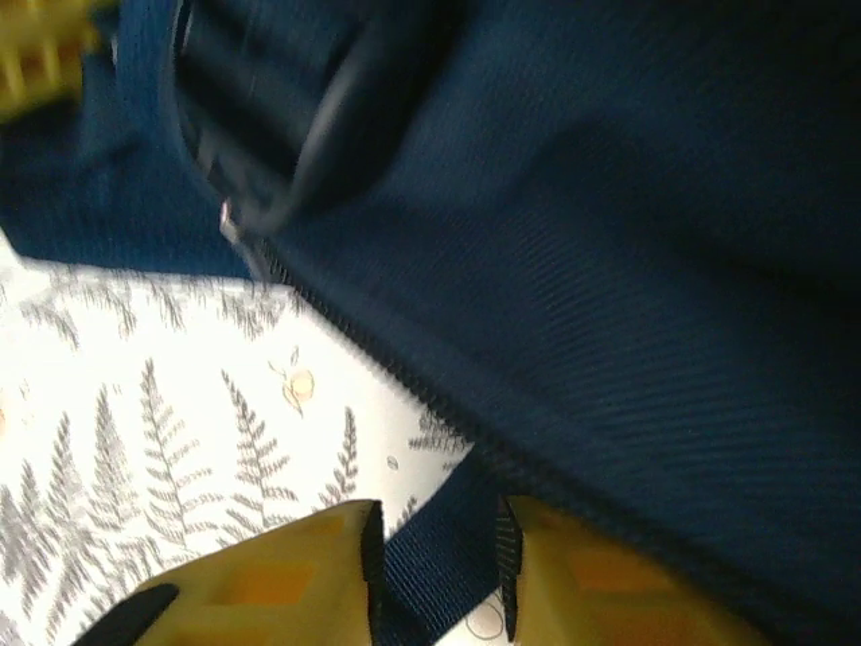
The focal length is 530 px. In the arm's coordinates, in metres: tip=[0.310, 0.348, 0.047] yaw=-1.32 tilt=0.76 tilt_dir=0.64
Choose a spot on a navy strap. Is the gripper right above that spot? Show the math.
Navy strap: at (439, 571)
Going straight down, the gripper lands at: (475, 511)
Gap right in the image ≈ -0.008 m
Gap up in the image ≈ -0.012 m
Image right, in the arm's axes = (cos(yaw), sin(yaw)) = (cos(-1.32), sin(-1.32)) = (0.248, -0.969)
Image up, in the arm's axes = (-sin(yaw), cos(yaw)) = (0.969, 0.248)
Move = gap right * image right + gap up * image up = -0.008 * (0.248, -0.969) + (-0.012) * (0.969, 0.248) = (-0.014, 0.005) m
Target = tip + move = (0.310, 0.348) + (-0.014, 0.005) = (0.296, 0.353) m
Distance to move = sqrt((-0.014)^2 + 0.005^2) = 0.015 m
Lined up (within 0.02 m)? 0.015 < 0.02, so yes
